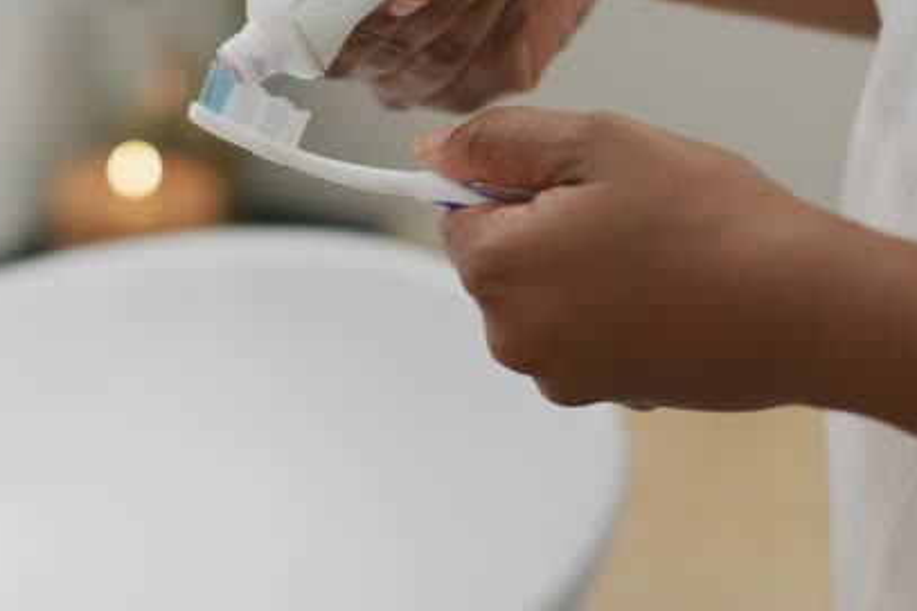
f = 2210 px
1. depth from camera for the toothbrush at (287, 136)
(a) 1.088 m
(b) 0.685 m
(b) 0.685 m
